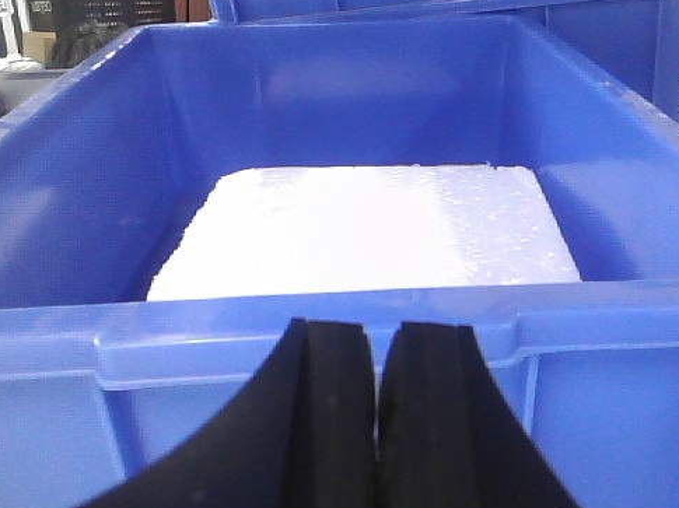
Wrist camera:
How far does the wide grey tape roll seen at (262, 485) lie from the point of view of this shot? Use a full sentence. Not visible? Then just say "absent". absent
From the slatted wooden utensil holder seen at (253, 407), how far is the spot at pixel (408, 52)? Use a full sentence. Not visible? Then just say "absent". absent
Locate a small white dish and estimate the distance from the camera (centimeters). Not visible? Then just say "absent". absent
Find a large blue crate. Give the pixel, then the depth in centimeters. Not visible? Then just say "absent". (349, 223), 45.5 cm
